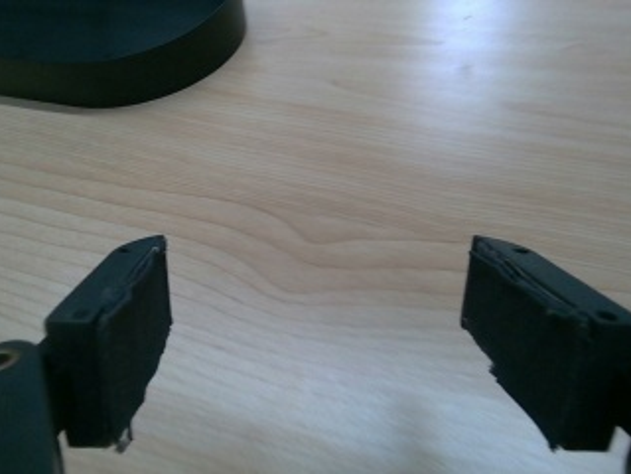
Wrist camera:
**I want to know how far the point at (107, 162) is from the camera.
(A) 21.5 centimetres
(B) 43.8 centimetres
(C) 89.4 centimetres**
A

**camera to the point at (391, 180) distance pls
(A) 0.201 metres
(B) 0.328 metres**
A

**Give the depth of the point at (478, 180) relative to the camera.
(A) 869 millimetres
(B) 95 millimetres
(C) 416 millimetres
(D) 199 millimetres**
D

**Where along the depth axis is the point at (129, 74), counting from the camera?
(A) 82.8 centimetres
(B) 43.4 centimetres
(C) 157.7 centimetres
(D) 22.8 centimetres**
D

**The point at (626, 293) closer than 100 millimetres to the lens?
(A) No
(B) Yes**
A

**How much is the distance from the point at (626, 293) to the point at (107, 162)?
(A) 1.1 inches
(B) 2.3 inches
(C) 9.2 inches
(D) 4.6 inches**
C

